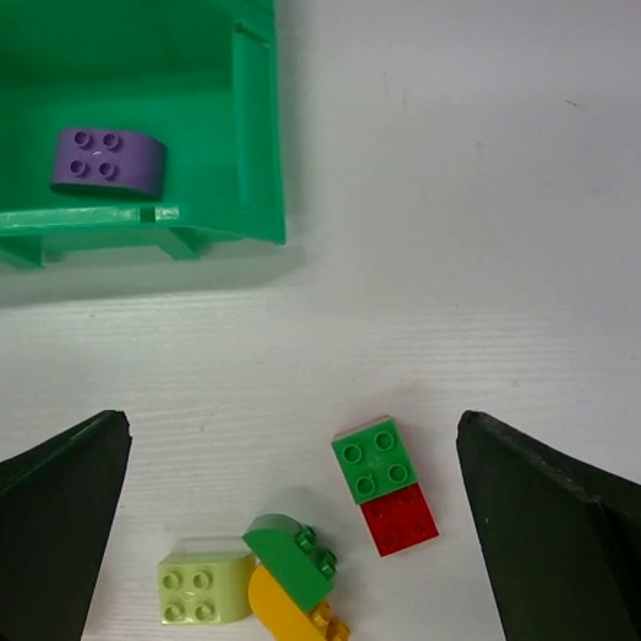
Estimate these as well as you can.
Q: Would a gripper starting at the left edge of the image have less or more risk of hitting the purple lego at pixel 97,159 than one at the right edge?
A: More
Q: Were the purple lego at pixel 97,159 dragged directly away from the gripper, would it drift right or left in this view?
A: Left
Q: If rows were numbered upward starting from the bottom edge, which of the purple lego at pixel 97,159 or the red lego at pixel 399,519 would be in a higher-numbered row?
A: The purple lego
